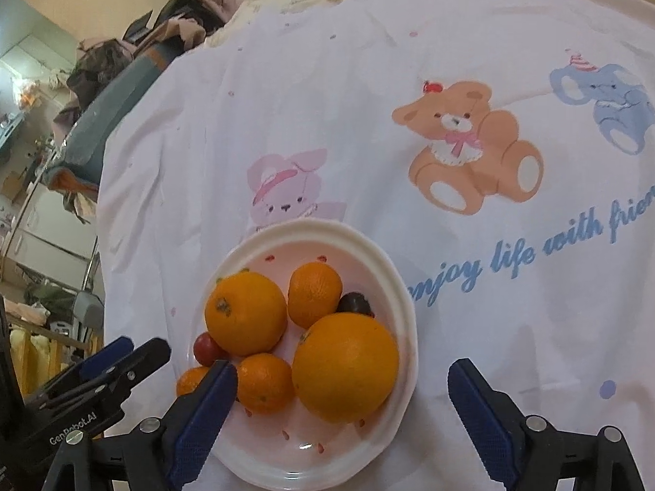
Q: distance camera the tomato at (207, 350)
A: around 21.6 centimeters
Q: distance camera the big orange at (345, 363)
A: around 14.2 centimeters
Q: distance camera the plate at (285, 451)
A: around 18.9 centimeters
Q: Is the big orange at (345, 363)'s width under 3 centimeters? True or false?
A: false
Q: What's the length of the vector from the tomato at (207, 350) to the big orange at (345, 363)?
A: around 13.2 centimeters
